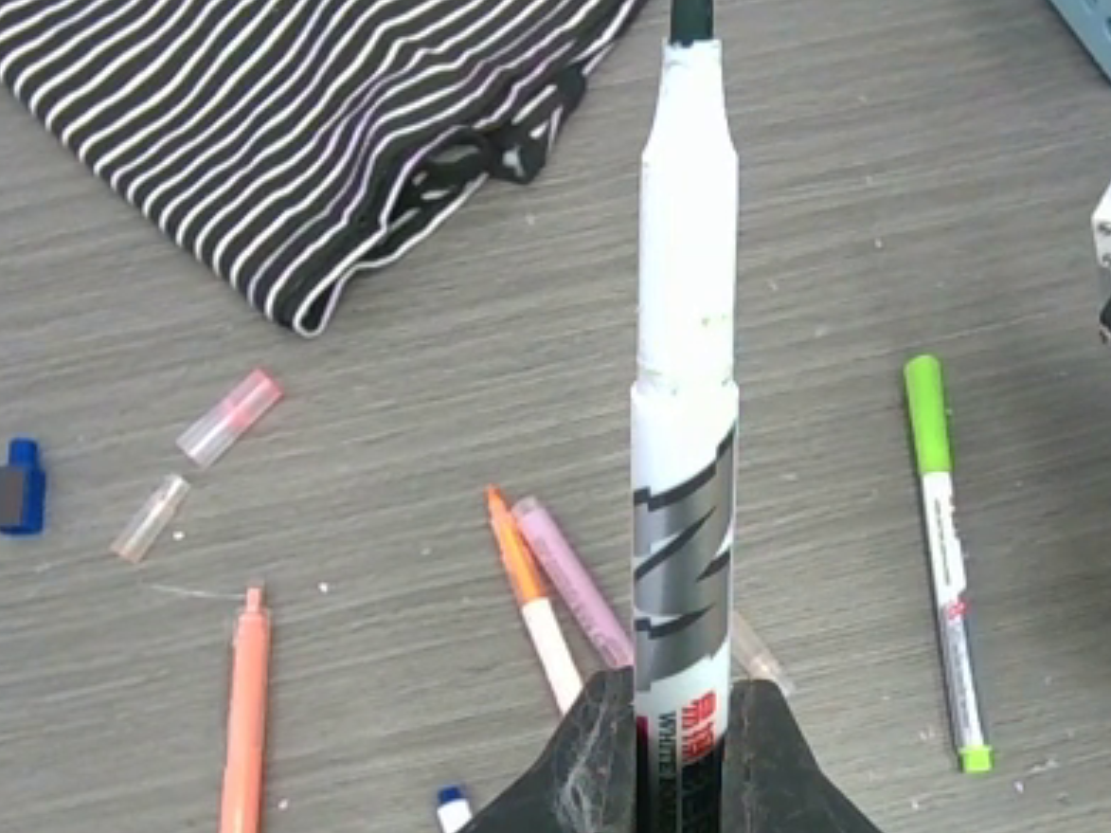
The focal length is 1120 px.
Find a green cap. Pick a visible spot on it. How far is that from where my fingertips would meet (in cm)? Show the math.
Where the fingertips would meet: at (666, 695), depth ~ 14.9 cm
Green cap: at (924, 390), depth ~ 38.1 cm
Forward = object depth - fingertip depth = 38.1 - 14.9 = 23.2 cm
Right of the fingertips ~ 8.5 cm
Down from the fingertips ~ -7.7 cm
Total distance = sqrt(forward**2 + right**2 + down**2) = sqrt(23.2**2 + 8.5**2 + (-7.7)**2) = 25.9 cm
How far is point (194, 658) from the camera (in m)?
0.372
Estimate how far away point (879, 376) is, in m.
0.396
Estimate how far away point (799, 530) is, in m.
0.381
